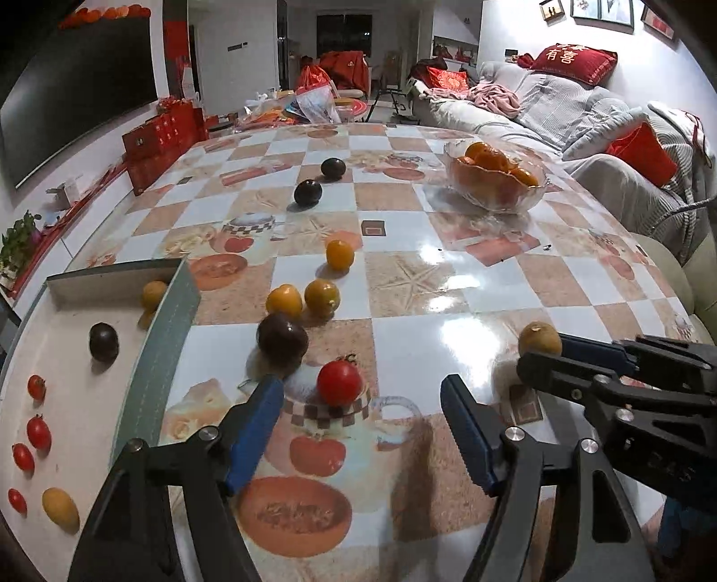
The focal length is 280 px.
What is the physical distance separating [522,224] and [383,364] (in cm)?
22.5

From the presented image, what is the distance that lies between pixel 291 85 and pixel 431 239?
5.067m

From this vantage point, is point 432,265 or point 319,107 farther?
point 319,107

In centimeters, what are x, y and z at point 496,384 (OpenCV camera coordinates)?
(7.7, 4.4, 13.9)

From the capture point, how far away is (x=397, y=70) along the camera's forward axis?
401.4 centimetres

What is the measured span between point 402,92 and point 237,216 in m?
2.843

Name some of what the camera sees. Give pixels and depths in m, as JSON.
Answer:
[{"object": "chequered tablecloth", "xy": [448, 287], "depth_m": 0.186}, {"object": "small red tomato", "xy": [339, 383], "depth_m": 0.124}]

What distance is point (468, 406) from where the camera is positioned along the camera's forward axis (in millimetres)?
90

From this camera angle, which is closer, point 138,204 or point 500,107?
point 138,204

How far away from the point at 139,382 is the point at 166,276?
0.085 metres

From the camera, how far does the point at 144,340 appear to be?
10.6 centimetres

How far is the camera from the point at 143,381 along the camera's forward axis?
101 millimetres

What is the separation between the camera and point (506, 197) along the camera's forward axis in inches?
9.22

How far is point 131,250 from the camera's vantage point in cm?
21.3

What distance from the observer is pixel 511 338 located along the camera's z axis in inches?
6.25

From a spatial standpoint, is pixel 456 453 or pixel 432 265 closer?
pixel 456 453

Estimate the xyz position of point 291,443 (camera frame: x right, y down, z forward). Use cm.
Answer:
(-3.3, 6.6, 11.8)

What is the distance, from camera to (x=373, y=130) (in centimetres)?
42.7
